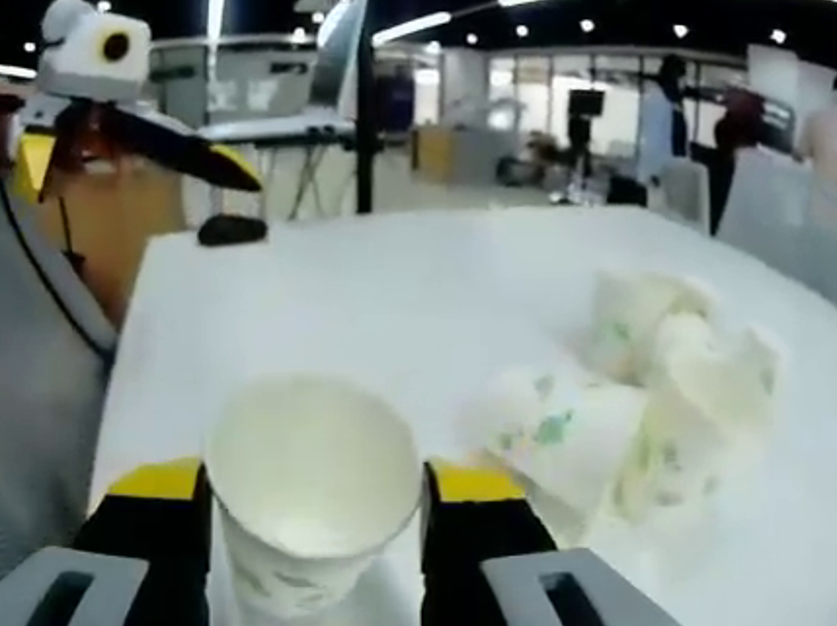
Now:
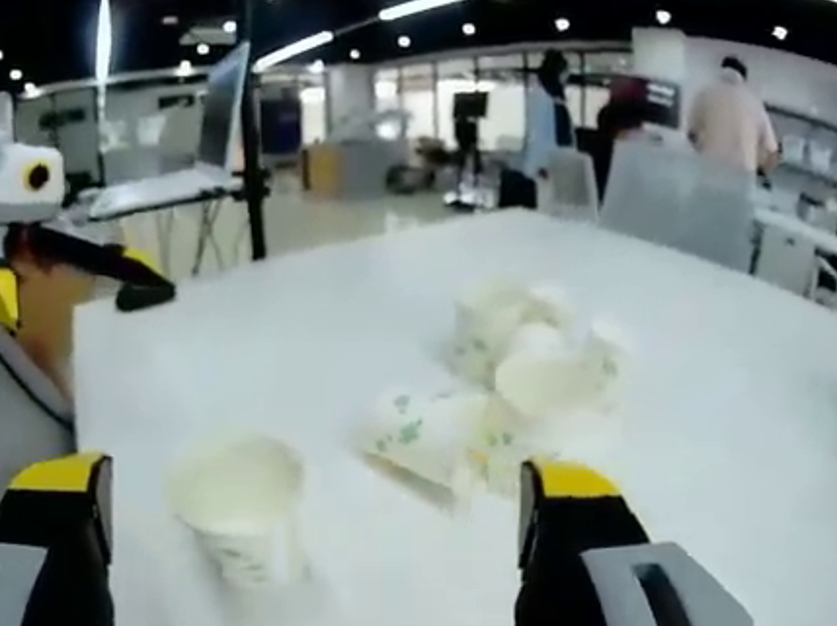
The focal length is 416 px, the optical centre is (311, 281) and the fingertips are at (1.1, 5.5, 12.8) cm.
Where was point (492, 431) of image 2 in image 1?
[650, 444]
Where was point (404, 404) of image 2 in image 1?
[547, 389]
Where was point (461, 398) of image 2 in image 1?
[617, 392]
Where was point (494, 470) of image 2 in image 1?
[630, 495]
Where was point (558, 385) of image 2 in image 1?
[734, 388]
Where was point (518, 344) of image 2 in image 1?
[668, 337]
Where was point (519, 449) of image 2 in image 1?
[682, 471]
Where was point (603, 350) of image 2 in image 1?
[765, 357]
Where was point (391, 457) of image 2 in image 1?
[512, 459]
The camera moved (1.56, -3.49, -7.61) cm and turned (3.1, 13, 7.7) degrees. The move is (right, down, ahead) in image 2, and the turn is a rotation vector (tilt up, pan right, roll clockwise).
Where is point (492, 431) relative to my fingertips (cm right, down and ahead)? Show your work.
Same point in image 1: (650, 444)
Lens distortion: too large to triangulate
Estimated depth ≈ 24.1 cm
Right of the camera ≈ 11.9 cm
Down from the camera ≈ 9.9 cm
From the fingertips = (right, down, depth) − fingertips = (11.9, 9.9, 24.1) − (1.1, 5.5, 12.8) = (10.8, 4.4, 11.3) cm
Between the fingers? no
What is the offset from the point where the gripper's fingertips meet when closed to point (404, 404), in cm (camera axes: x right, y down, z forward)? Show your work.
Same point in image 1: (547, 389)
Lens distortion: too large to triangulate
Estimated depth ≈ 26.8 cm
Right of the camera ≈ 6.3 cm
Down from the camera ≈ 8.3 cm
From the fingertips = (right, down, depth) − fingertips = (6.3, 8.3, 26.8) − (1.1, 5.5, 12.8) = (5.2, 2.8, 14.0) cm
Between the fingers? no
